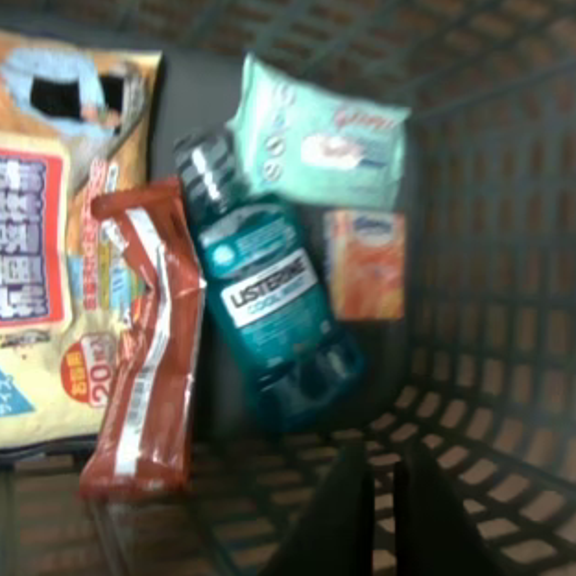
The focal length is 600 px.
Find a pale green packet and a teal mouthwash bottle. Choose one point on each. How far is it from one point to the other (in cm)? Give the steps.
Pale green packet: pixel (320, 139), depth: about 39.0 cm
Teal mouthwash bottle: pixel (298, 357), depth: about 36.9 cm
Gap in the image plane: about 13.9 cm
Depth gap = 39.0 - 36.9 = 2.1 cm
Distance = sqrt(gap in the image plane^2 + depth gap^2) = sqrt(13.9^2 + 2.1^2) = 14.1 cm
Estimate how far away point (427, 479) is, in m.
0.08
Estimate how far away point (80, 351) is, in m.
0.31
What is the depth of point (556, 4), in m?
0.29
